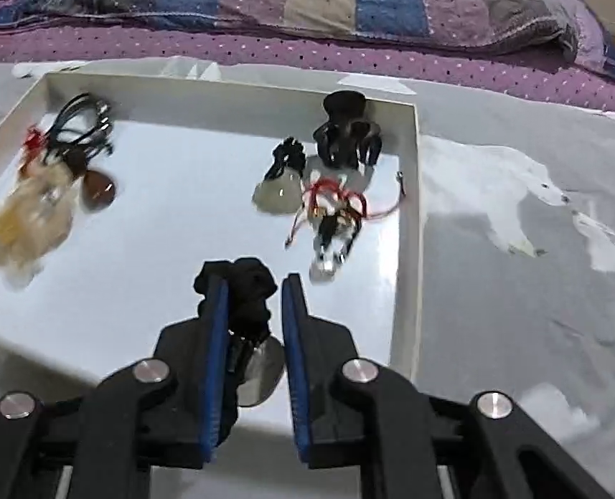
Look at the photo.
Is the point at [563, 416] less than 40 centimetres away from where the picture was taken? Yes
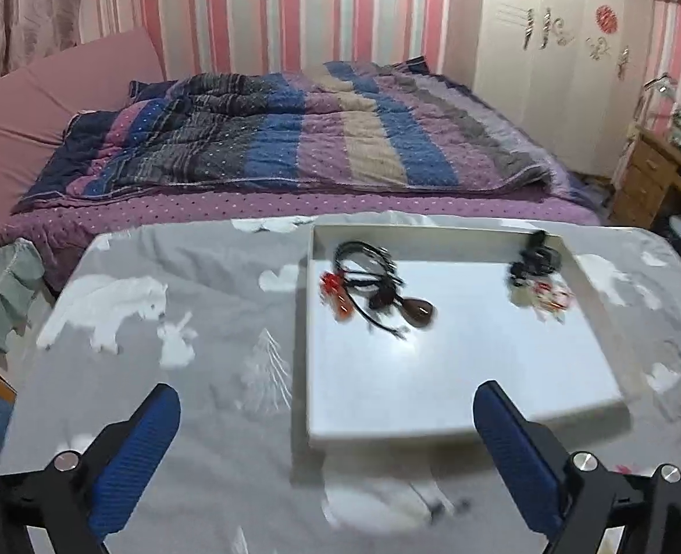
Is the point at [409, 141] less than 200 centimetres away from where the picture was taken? Yes
